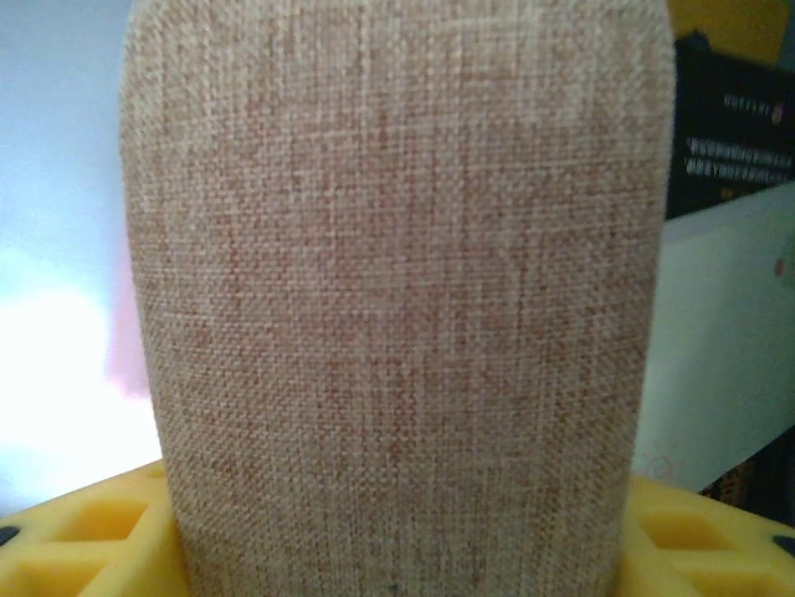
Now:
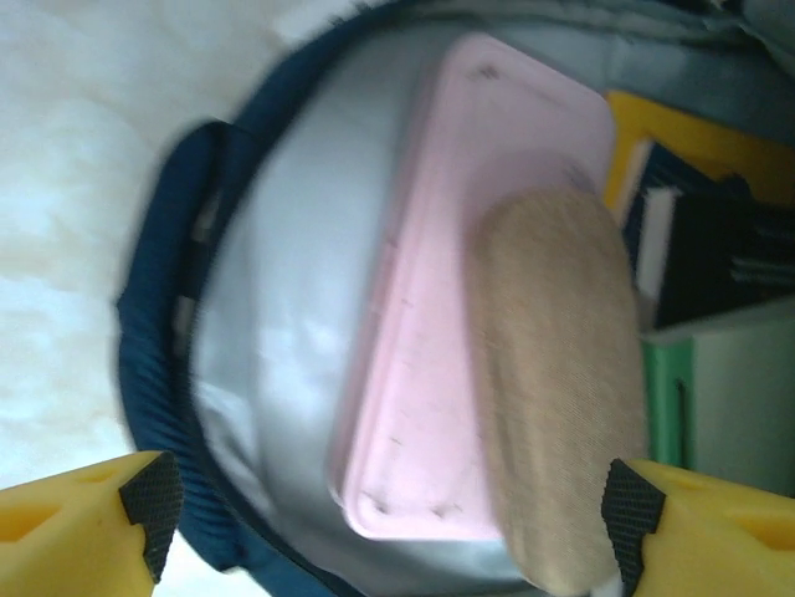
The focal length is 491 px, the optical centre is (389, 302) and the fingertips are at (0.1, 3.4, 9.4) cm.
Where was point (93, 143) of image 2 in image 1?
out of view
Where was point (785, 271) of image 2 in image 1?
[757, 161]
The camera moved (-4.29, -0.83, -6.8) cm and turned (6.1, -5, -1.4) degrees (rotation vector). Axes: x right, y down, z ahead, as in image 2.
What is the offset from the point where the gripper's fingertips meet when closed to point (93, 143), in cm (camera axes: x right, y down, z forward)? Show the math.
Match in image 1: out of view, so can't triangulate
Depth ≈ 19.1 cm
Right of the camera ≈ -11.7 cm
Down from the camera ≈ -6.3 cm
Offset = (right, down, depth) - fingertips = (-11.7, -6.3, 19.1) - (0.1, 3.4, 9.4) = (-11.8, -9.7, 9.7) cm
Between the fingers? no
